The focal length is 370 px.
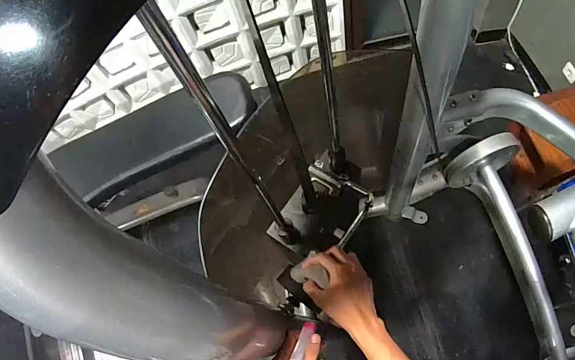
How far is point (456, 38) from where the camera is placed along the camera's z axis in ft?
1.73

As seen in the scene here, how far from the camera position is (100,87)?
139.2 centimetres

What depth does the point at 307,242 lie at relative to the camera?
2.848ft

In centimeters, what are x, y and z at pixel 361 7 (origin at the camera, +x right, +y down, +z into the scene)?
(31.5, -75.5, 145.9)

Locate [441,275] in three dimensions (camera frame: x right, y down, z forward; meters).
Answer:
(0.598, 0.352, 1.303)

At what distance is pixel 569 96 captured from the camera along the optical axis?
3.887 feet

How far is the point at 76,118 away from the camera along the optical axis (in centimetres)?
147.4

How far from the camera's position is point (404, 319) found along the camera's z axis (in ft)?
4.15

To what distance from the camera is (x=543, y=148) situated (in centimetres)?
110.4

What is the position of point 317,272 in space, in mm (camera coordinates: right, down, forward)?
(46, 141, 556)

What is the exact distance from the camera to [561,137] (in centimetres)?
73.2

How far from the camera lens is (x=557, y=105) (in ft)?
3.85
